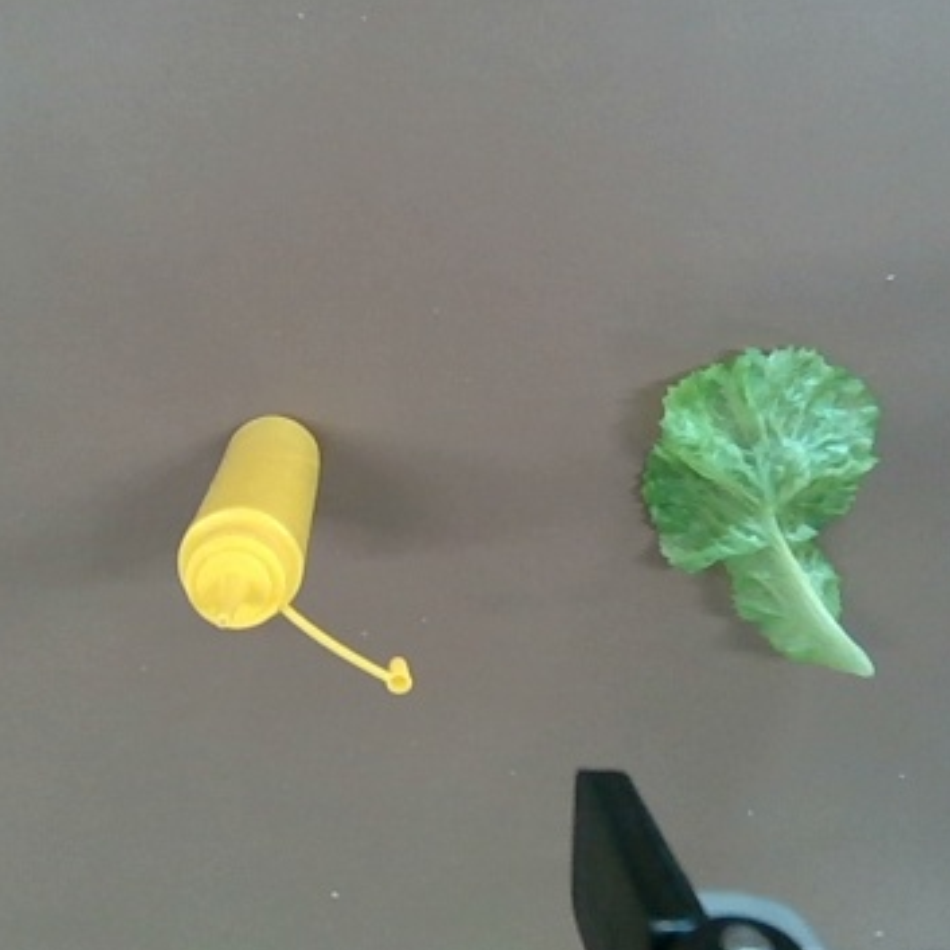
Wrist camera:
Imagine looking back at the camera from the far side of the scene. Would the lettuce leaf at (765,442) be on your right or left compared to the yellow squeeze bottle at (246,542)? left
If a gripper meant to grasp the rightmost of the lettuce leaf at (765,442) or the yellow squeeze bottle at (246,542) in the image slipped onto the other one, which did it end up grasping? the yellow squeeze bottle
